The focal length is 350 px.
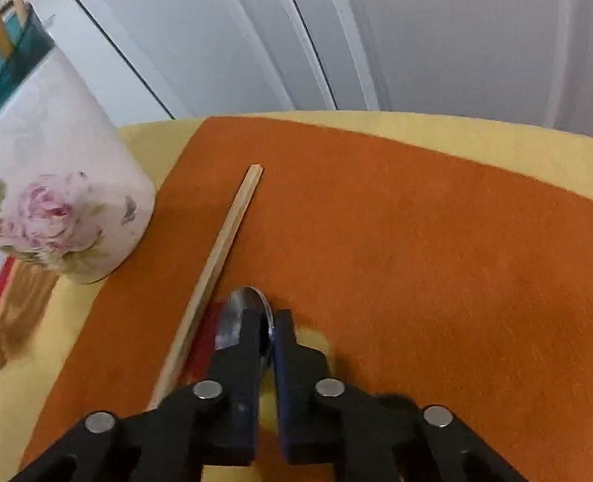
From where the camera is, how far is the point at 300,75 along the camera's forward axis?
51.5 centimetres

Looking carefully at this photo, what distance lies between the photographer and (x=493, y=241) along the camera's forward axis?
0.391ft

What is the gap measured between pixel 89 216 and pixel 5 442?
0.607 feet

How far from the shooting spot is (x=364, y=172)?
0.512ft

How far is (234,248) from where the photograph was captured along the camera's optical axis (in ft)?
0.525

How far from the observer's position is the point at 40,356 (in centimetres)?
17.2

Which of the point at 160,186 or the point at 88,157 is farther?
the point at 160,186

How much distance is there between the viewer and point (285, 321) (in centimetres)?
11.2

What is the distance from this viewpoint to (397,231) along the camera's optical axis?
136 millimetres

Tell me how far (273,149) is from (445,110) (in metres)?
0.388

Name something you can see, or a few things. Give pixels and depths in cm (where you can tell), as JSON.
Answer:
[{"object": "cloth", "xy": [450, 256], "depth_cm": 12.3}, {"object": "spoon", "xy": [231, 322]}, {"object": "chopstick", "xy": [221, 250], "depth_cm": 15.8}, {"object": "cup", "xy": [52, 183], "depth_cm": 12.6}]

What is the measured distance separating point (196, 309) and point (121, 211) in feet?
0.236

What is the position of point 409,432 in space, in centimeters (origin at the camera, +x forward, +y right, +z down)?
(7.0, 2.8, 4.5)

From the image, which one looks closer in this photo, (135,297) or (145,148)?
(135,297)

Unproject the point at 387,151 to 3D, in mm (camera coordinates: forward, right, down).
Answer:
(157, 44, -42)

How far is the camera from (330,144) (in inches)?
6.74

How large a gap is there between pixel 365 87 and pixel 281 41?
0.476 feet

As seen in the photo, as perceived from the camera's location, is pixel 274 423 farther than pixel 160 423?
Yes
